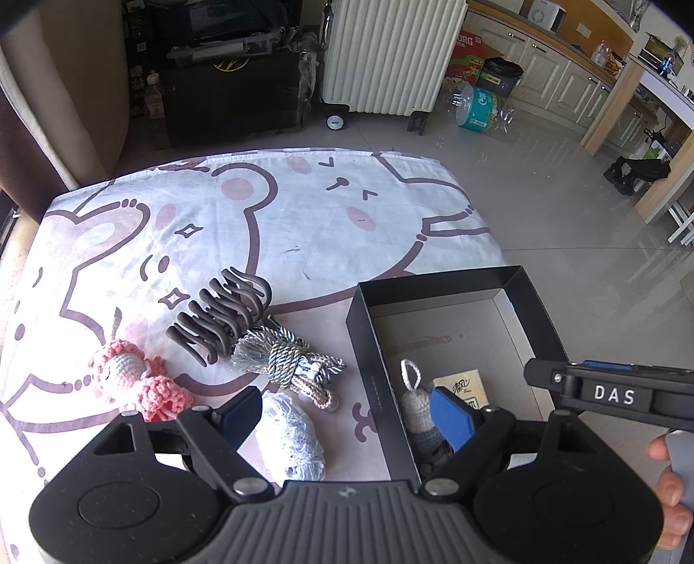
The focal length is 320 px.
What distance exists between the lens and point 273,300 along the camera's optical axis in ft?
1.08

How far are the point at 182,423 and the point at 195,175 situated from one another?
43.3cm

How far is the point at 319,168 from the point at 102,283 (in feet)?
1.11

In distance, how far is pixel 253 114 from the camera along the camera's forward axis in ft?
2.21

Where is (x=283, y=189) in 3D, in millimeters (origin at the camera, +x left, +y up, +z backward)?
(86, 177, -417)

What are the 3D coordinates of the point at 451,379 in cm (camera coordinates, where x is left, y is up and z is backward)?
(-9.8, -5.8, -28.7)

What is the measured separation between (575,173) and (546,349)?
128.5 centimetres

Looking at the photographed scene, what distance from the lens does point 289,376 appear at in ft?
0.88

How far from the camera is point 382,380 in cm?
24.6

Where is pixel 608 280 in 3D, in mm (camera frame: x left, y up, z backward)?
(-798, 113, -741)

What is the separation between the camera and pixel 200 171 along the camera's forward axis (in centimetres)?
40.7

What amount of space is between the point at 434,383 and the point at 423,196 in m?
0.30

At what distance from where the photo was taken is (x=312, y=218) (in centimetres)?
39.7

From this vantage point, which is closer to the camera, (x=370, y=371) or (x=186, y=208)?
(x=370, y=371)

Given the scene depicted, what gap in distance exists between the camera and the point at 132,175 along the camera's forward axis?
392 mm

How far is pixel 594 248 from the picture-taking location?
79.8cm

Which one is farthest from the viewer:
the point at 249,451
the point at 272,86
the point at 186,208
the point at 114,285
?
the point at 272,86

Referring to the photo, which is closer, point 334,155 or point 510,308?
point 510,308

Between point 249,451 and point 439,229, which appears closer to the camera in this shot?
point 249,451

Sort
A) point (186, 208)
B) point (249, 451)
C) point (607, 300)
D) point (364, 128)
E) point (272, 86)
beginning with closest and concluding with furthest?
1. point (249, 451)
2. point (186, 208)
3. point (272, 86)
4. point (607, 300)
5. point (364, 128)

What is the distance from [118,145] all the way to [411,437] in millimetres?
866

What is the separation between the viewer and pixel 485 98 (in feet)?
2.79

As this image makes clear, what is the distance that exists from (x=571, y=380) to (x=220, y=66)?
839 millimetres
